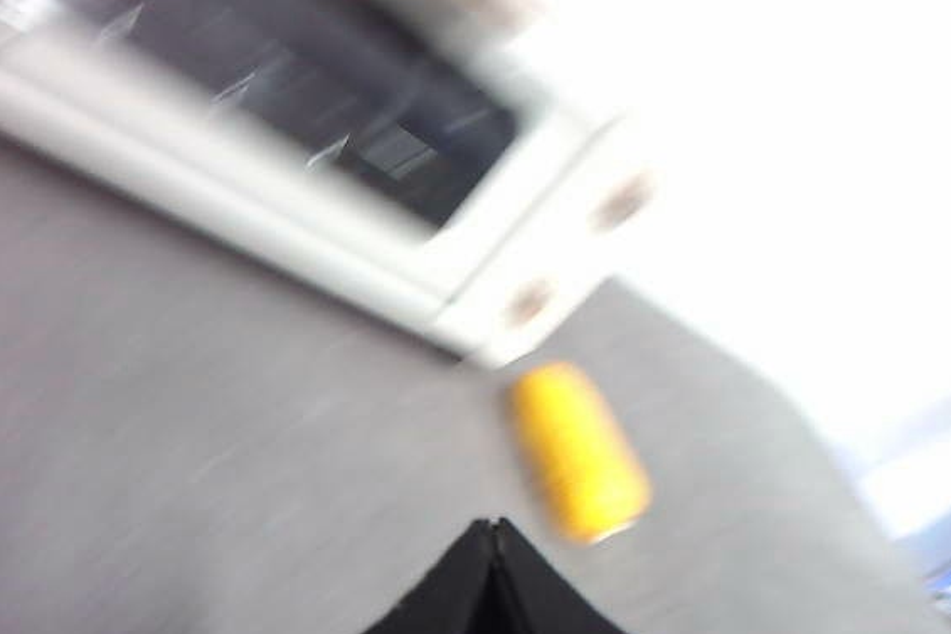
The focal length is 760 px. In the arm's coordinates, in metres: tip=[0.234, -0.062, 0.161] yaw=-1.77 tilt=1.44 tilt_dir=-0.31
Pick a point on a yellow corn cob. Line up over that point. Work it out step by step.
Yellow corn cob: pixel (591, 476)
Going straight down, the gripper lands: below the image
Error right in the image ≈ 0.153 m
Error up in the image ≈ 0.256 m
Image right, in the arm's axes = (cos(yaw), sin(yaw)) = (cos(-1.77), sin(-1.77)) = (-0.198, -0.980)
Image up, in the arm's axes = (-sin(yaw), cos(yaw)) = (0.980, -0.198)
Move = error right × image right + error up × image up = 0.153 × (-0.198, -0.980) + 0.256 × (0.980, -0.198) = (0.221, -0.201) m
Target = tip + move = (0.234, -0.062) + (0.221, -0.201) = (0.455, -0.263) m
Length of the move = √(0.221² + (-0.201)²) = 0.299 m
Already lined up (within 0.02 m)? 0.299 ≥ 0.02, so no
